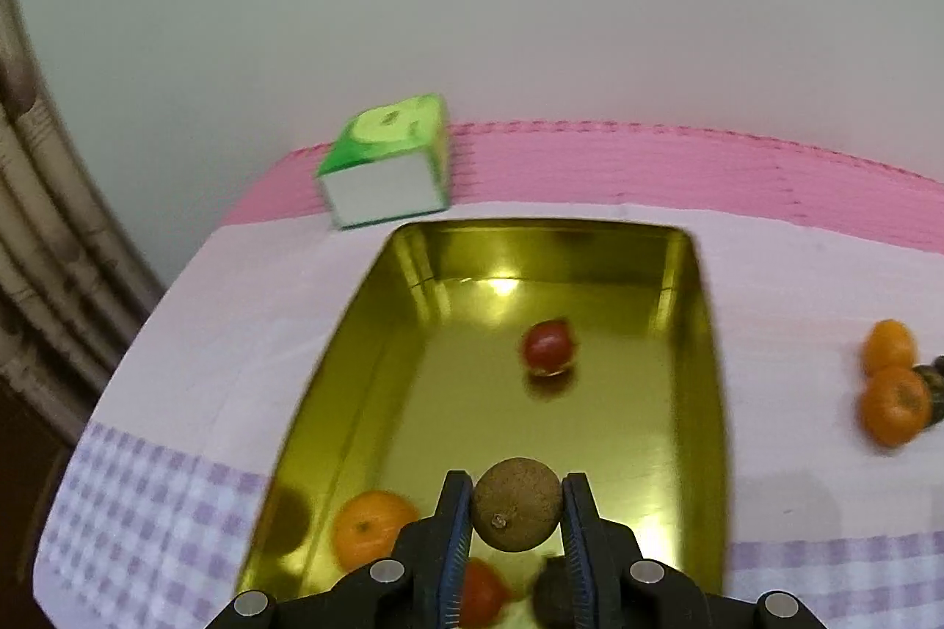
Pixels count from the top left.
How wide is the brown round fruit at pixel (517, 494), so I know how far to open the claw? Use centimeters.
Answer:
2.2 cm
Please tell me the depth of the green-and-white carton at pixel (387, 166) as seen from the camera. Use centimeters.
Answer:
31.3 cm
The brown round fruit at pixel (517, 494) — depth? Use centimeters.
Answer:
10.8 cm
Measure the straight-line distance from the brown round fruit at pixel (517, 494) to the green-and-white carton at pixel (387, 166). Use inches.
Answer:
11.5 in
